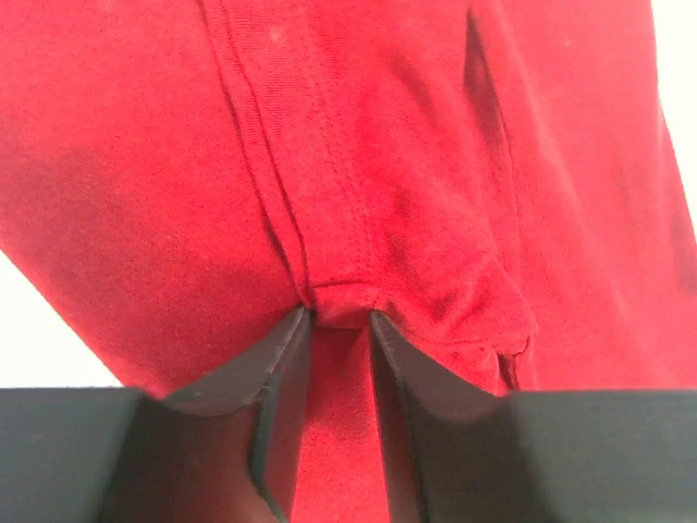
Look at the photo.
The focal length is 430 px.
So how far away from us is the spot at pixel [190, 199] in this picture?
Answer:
12.5 centimeters
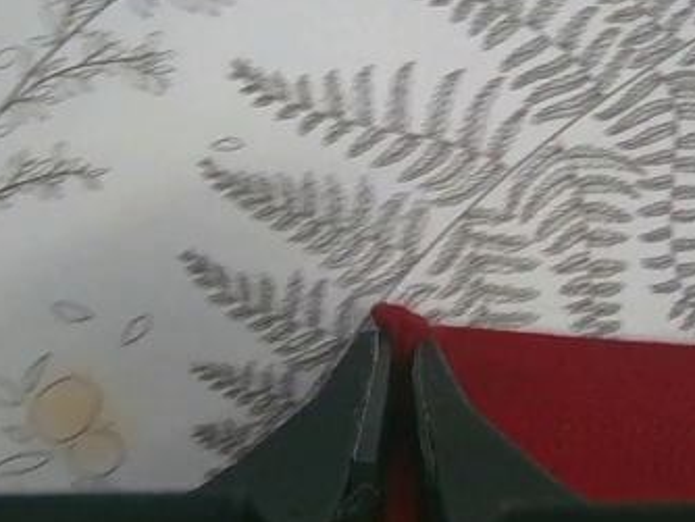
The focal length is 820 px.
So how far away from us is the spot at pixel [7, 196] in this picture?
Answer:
15.6 centimeters
